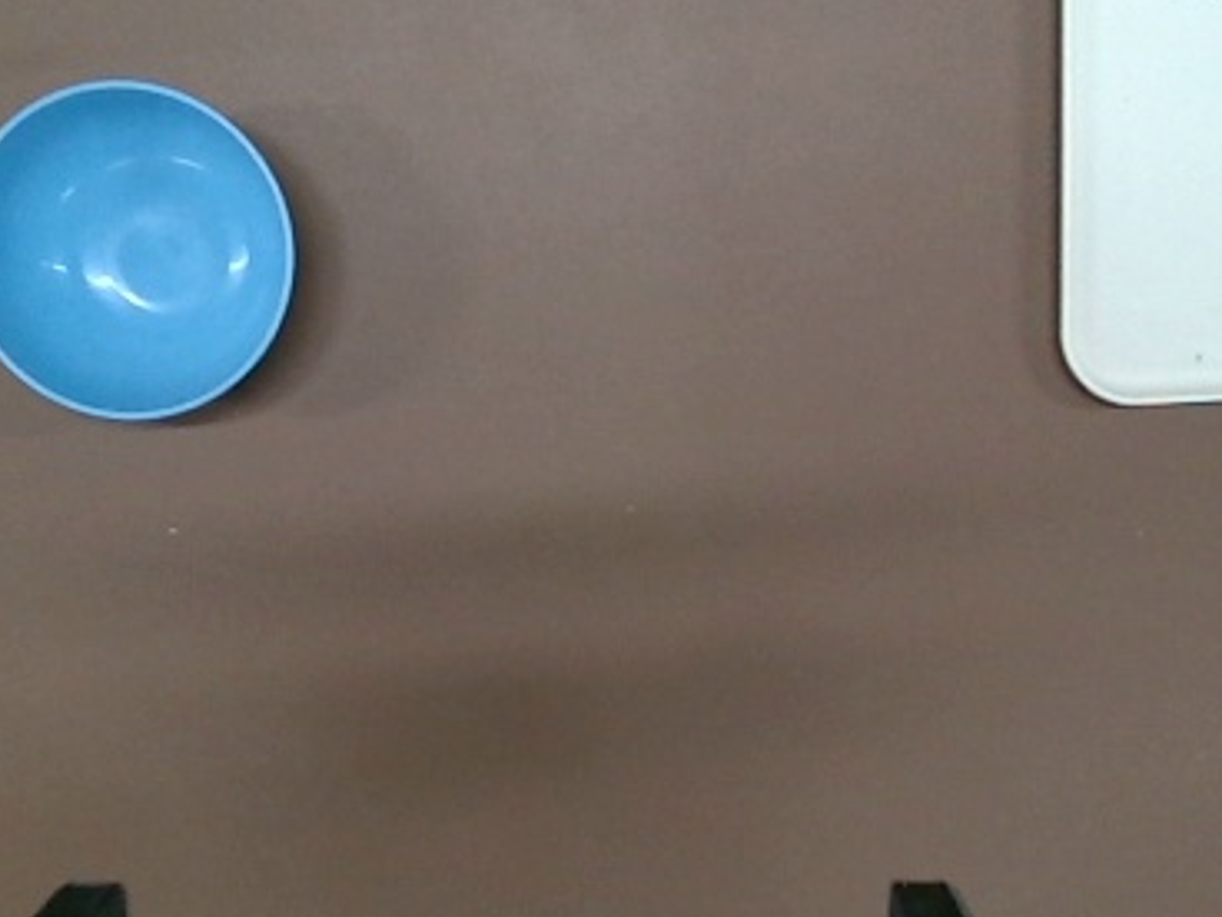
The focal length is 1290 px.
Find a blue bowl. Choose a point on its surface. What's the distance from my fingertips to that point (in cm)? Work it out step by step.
Where the fingertips would meet: at (514, 910), depth ≈ 16.4 cm
Blue bowl: at (124, 224), depth ≈ 54.7 cm
Ahead = object depth − fingertip depth = 54.7 − 16.4 = 38.3 cm
Right of the fingertips ≈ -19.0 cm
Down from the fingertips ≈ -14.7 cm
Distance = √(ahead² + right² + down²) = √(38.3² + (-19.0)² + (-14.7)²) = 45.2 cm
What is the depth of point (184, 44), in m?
0.549
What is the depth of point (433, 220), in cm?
56.2
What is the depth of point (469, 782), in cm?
59.4
